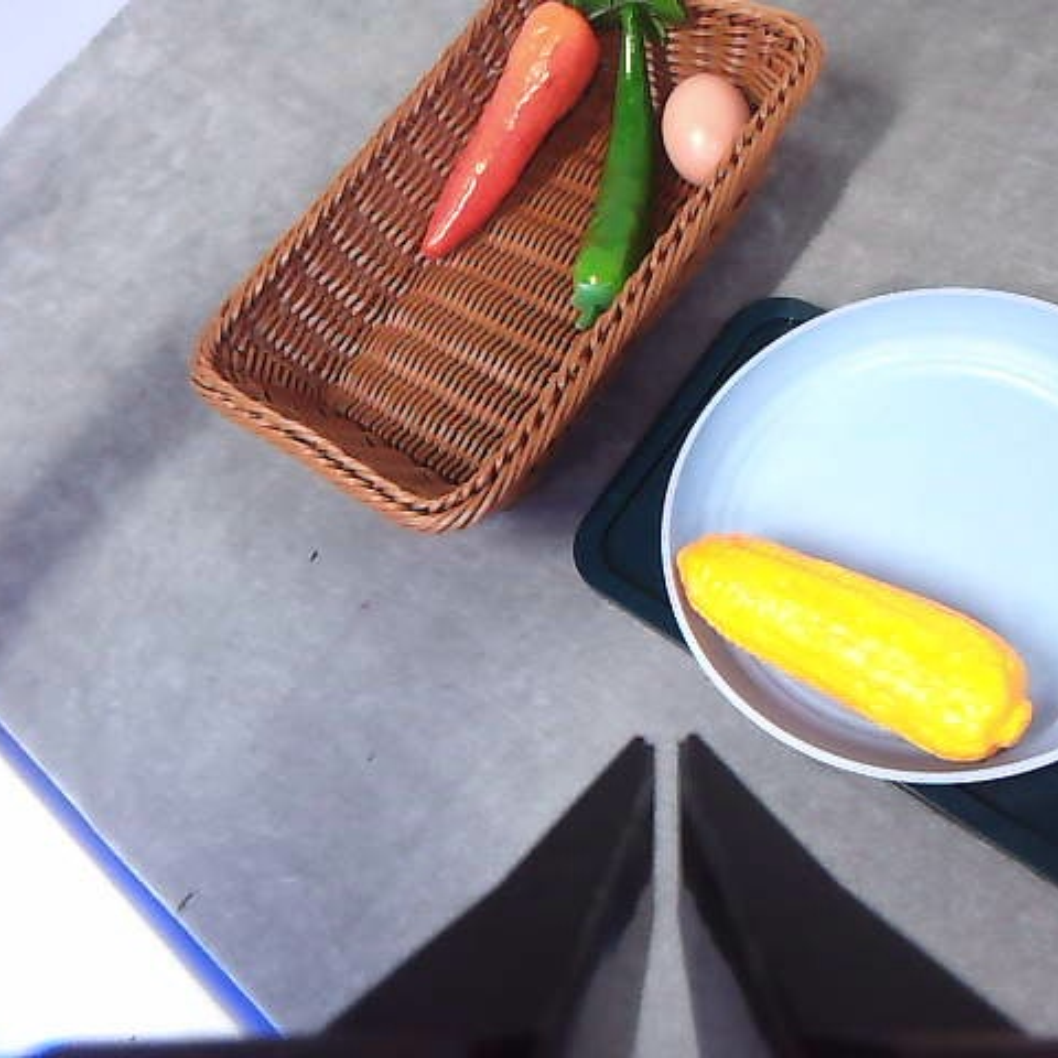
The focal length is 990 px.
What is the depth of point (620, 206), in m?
0.465
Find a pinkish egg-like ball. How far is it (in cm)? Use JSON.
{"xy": [704, 124], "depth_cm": 46.2}
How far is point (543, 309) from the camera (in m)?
0.488
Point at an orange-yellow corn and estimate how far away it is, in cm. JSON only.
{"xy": [854, 644], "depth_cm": 33.5}
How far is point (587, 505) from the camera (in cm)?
44.6
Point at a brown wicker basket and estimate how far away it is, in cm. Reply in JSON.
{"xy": [382, 355], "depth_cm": 50.4}
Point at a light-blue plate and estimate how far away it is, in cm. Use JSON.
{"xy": [975, 422], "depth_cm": 40.3}
